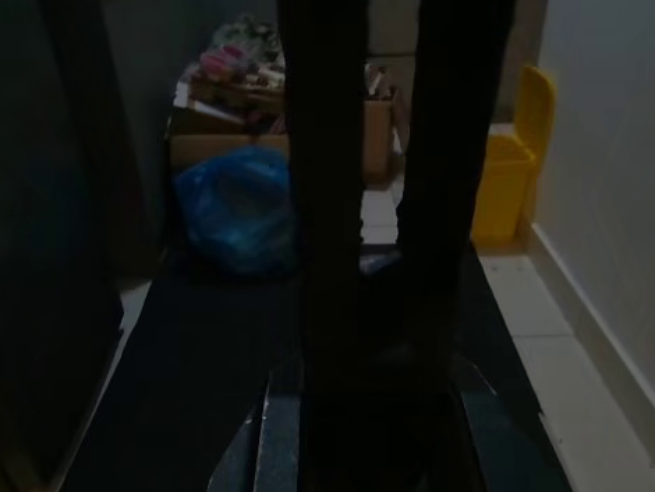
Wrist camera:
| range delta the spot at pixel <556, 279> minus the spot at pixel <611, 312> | 7.9 in |
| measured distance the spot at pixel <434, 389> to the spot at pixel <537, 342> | 44.3 in |
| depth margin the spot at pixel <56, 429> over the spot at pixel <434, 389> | 31.7 in |
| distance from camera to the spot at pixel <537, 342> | 43.9 in |
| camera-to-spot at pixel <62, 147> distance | 37.9 in |
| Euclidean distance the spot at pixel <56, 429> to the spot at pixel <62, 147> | 18.8 in |
